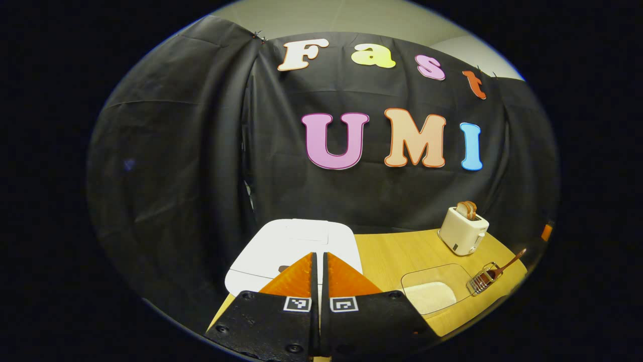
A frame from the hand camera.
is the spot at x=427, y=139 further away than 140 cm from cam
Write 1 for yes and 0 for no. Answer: 0
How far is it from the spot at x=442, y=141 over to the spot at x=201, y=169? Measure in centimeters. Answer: 103.6 cm
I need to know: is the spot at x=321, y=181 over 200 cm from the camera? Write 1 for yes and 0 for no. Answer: 0
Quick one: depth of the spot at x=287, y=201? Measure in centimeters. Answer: 74.7 cm
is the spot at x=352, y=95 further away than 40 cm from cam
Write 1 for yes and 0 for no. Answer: 1
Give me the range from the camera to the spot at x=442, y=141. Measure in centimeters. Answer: 58.4 cm
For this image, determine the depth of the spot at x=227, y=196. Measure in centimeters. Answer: 60.7 cm
